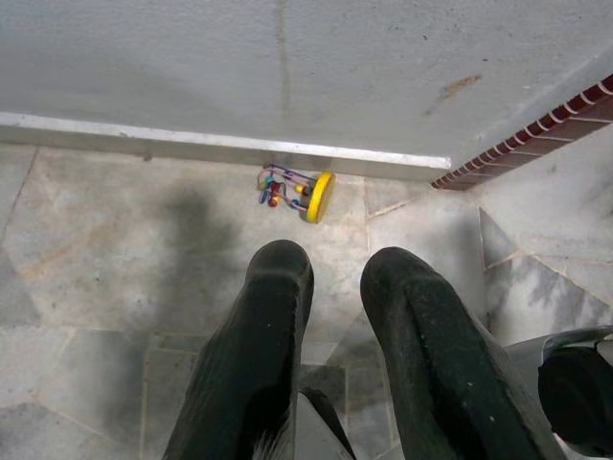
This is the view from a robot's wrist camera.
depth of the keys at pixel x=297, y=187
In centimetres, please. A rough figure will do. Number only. 66
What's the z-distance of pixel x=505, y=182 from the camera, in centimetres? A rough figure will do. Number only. 71
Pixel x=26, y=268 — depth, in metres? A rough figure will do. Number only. 0.61
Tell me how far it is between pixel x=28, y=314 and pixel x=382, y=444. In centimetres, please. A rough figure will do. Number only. 60
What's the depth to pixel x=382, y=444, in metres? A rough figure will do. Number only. 0.63
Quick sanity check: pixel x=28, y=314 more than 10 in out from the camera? Yes
